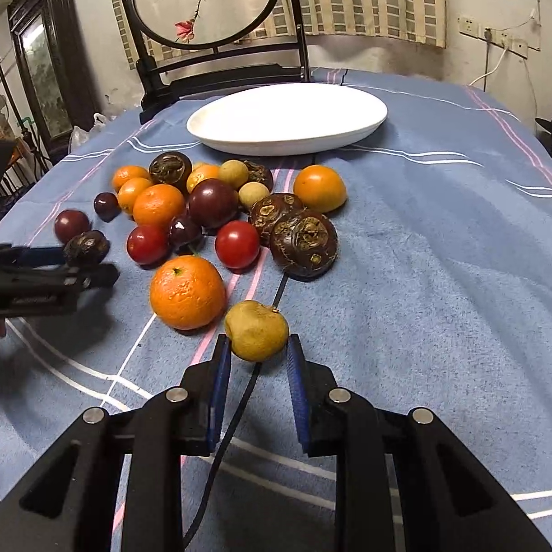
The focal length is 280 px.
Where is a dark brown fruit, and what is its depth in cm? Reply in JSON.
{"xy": [303, 239], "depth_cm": 16.2}
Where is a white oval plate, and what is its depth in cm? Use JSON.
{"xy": [283, 118], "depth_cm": 34.2}
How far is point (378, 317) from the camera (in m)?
0.143
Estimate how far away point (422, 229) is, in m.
0.177
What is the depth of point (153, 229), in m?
0.191
